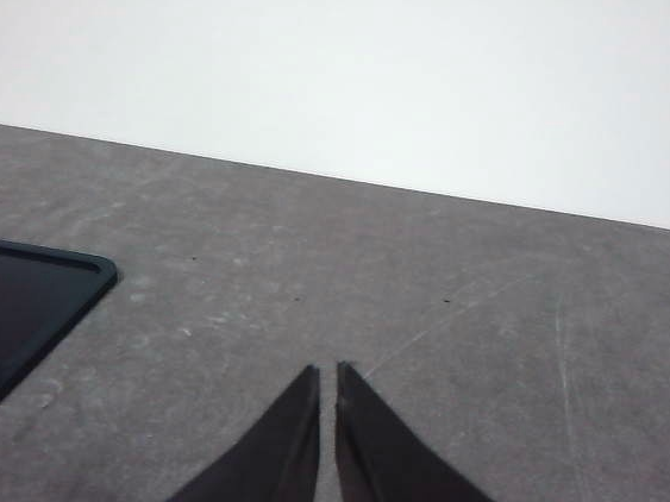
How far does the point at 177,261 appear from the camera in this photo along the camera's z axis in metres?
0.467

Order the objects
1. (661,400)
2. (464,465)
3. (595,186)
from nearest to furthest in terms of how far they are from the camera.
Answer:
(464,465) < (661,400) < (595,186)

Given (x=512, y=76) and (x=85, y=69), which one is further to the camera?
(x=85, y=69)

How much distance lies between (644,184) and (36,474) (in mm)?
701

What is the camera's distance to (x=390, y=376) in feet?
1.195

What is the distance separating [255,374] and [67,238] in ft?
0.802

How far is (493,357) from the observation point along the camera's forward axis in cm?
40.0

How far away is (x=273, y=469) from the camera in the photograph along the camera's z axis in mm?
79

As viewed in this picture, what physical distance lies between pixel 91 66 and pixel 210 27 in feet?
0.562

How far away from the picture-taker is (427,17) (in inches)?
24.73

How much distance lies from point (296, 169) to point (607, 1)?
1.335 feet

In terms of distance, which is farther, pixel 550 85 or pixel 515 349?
pixel 550 85

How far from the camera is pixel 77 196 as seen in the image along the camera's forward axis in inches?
22.08

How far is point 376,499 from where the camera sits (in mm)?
73

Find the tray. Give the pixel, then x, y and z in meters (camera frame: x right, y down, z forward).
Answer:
(38, 296), at (-0.213, 0.033, 0.386)

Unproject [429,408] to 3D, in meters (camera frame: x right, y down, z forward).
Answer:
(0.059, 0.099, 0.341)

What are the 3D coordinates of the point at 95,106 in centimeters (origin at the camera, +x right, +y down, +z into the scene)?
(-32.1, -19.4, 72.1)

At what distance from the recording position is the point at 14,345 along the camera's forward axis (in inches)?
13.23
